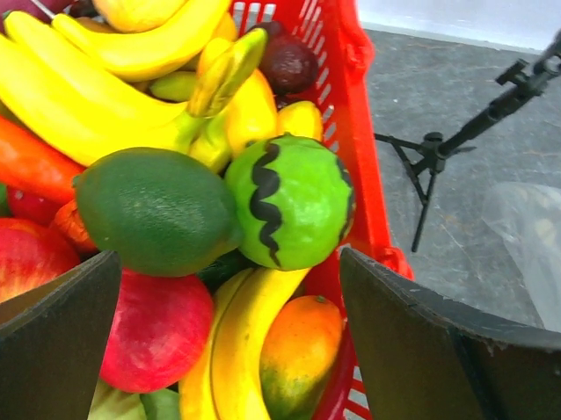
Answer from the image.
Facing the lens head-on, would the red round toy fruit at pixel (161, 324) be off to your right or left?
right

Which half of the picture would contain the red round toy fruit at pixel (161, 324), right or left, after a flip that keeps the top and bottom edges where they are?
right

